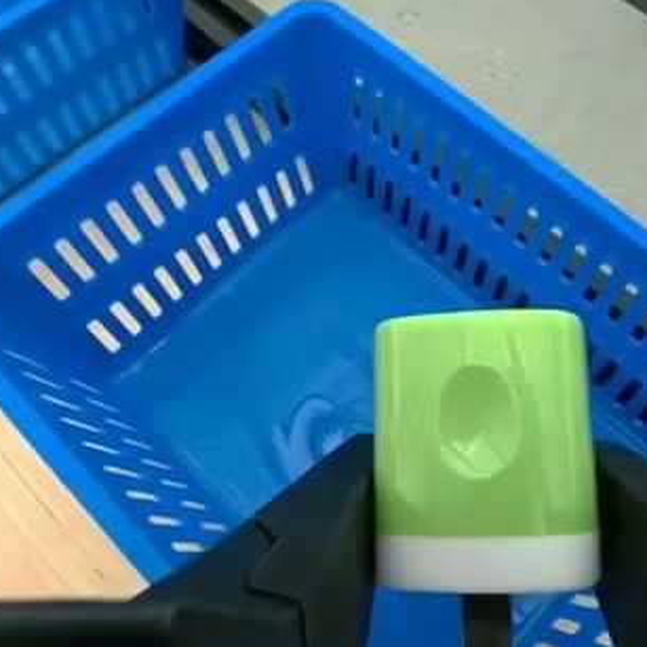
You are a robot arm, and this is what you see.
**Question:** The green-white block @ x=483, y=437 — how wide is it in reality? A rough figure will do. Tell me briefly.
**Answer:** Maybe 26 millimeters.

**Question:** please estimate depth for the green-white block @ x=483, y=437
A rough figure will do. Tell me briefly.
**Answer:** The green-white block @ x=483, y=437 sits about 80 millimeters away.

